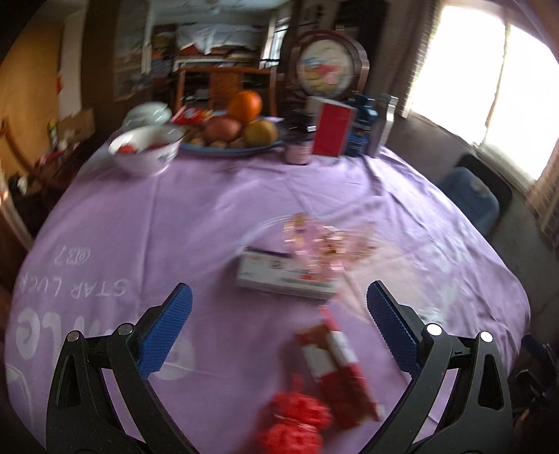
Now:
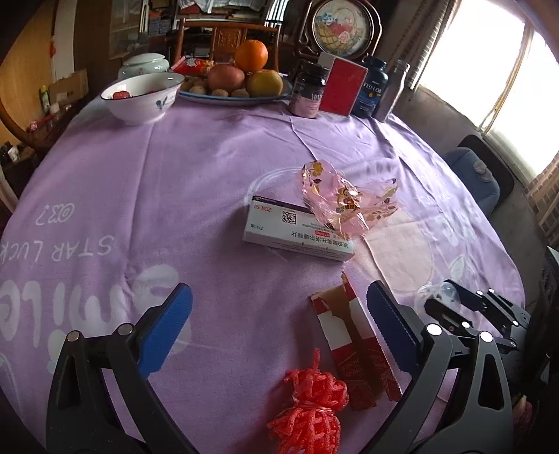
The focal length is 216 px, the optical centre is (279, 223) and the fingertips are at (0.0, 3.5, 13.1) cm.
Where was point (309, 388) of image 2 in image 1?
[291, 407]
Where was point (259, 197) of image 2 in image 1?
[251, 247]
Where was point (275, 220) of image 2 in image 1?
[264, 267]
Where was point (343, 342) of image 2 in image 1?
[325, 370]
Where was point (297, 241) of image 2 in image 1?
[284, 285]
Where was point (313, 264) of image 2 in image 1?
[300, 304]
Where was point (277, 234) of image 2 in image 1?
[266, 280]
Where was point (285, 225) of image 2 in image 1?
[273, 272]
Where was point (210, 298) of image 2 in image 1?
[210, 333]
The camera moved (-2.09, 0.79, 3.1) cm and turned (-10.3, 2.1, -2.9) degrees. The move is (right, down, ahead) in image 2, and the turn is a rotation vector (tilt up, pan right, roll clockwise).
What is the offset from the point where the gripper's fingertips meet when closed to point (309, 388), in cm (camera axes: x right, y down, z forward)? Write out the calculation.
In image 1: (291, 407)
Lens distortion: too large to triangulate
Depth: about 10.5 cm
Right of the camera: about 1.9 cm
Down from the camera: about 10.4 cm
Offset = (right, down, depth) - fingertips = (1.9, 10.4, 10.5) - (0.0, 3.5, 13.1) = (1.9, 6.9, -2.6) cm
Between the fingers? no
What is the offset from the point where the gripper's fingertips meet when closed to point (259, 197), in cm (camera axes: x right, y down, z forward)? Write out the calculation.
In image 1: (251, 247)
Lens distortion: small
Corrected for the turn = (251, 247) rotated by (10.3, -2.1, 2.9) degrees = (243, 206)
Disparity in x = 243 - 259 = -16 px
Pixels from centre = 243 - 279 = -36 px
Depth = (focal length * move right - pixels from centre * move ahead) / disparity = (216 * (-2.09) - (-36) * 3.1) / (-16) = (-451.44 - (-111.6)) / (-16) = -339.84 / (-16) = 21.2 cm
Right of the camera = (x - centre x) * depth / focal length = (259 - 279) * 21.2 / 216 = -2.0 cm
Down from the camera = (y - centre y) * depth / focal length = (197 - 223) * 21.2 / 216 = -2.6 cm
Offset = (right, down, depth) - fingertips = (-2.0, -2.6, 21.2) - (0.0, 3.5, 13.1) = (-2.0, -6.1, 8.1) cm
Between the fingers? no
